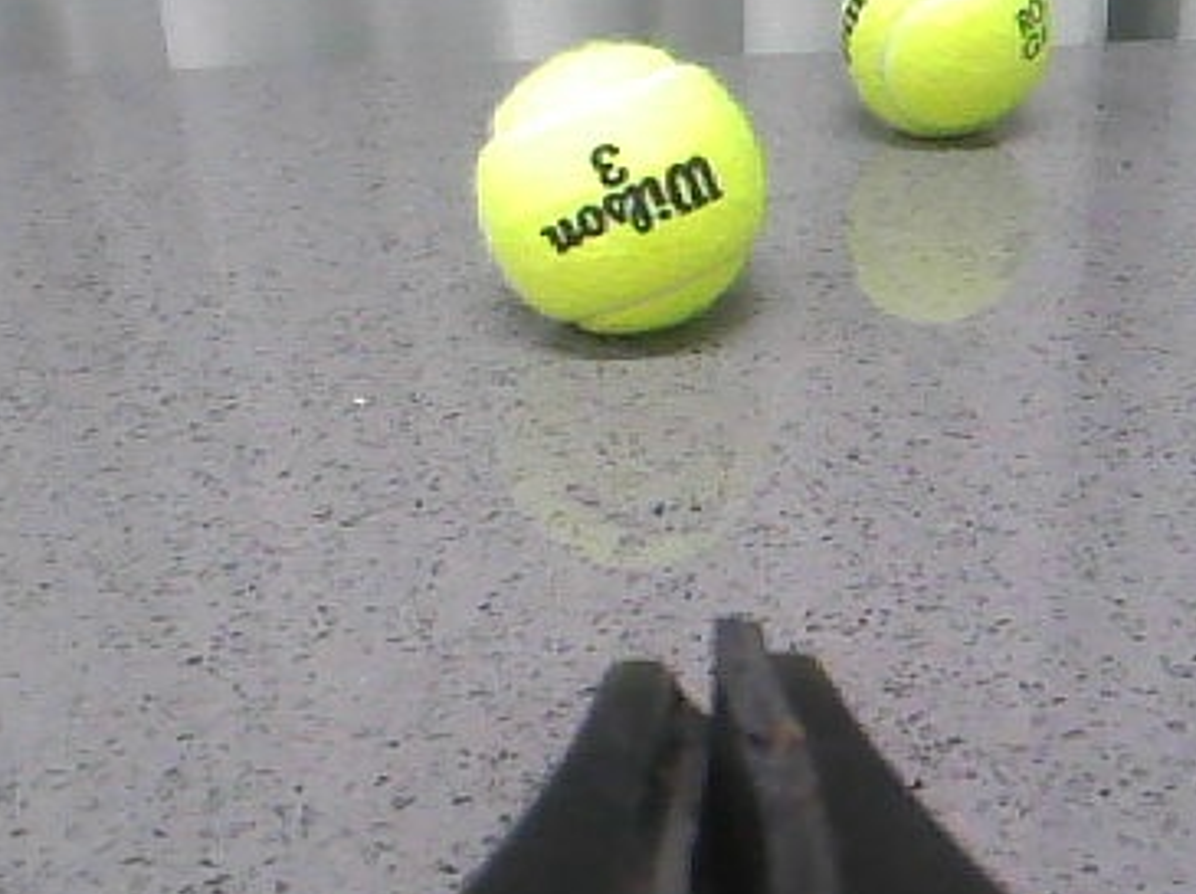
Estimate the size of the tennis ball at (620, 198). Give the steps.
Real size ≈ 6.6 cm
Edge pixels: (620, 44), (620, 335)
Apparent size = 335 - 44 = 291 px
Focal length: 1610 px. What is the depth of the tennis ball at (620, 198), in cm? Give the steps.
Depth = focal length × real size / apparent size = 1610 × 6.6 / 291 = 36.5 cm
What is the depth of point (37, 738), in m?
0.25
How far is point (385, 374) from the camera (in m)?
0.37
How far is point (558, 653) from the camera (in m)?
0.27
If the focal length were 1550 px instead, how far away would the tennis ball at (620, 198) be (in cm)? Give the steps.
Depth = focal length × real size / apparent size = 1550 × 6.6 / 291 = 35.2 cm
